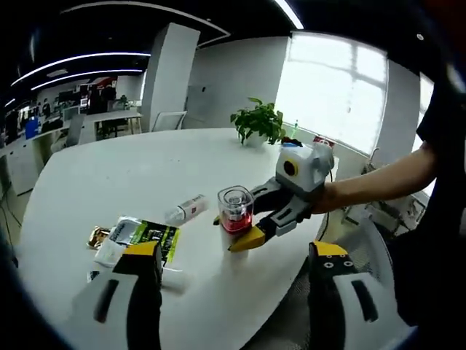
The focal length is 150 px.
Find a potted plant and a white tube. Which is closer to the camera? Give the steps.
Potted plant: pixel (258, 120), depth: about 93.5 cm
White tube: pixel (186, 211), depth: about 34.3 cm
Depths: 34.3 < 93.5
Closer: white tube
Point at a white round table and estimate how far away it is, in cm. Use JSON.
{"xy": [131, 168], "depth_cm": 50.8}
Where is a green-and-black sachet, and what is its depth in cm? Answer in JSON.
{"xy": [146, 237], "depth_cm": 26.6}
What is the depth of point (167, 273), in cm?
21.2
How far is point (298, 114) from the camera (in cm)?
220.1
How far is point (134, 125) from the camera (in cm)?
281.1
